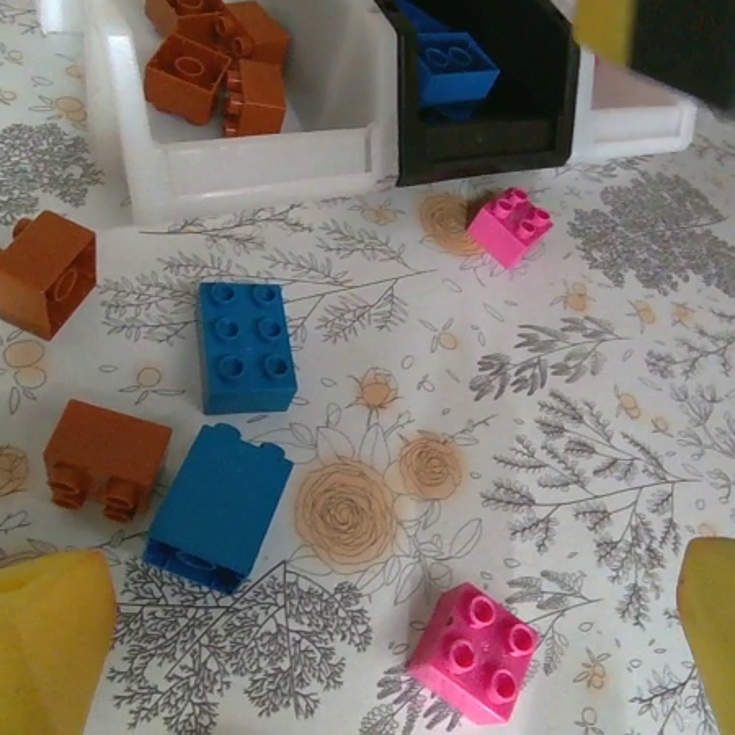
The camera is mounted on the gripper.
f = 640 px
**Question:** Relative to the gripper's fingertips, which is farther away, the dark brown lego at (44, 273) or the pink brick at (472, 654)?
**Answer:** the dark brown lego

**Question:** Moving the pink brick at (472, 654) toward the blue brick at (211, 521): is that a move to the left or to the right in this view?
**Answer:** left

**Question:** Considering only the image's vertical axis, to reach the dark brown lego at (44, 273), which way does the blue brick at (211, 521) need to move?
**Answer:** up

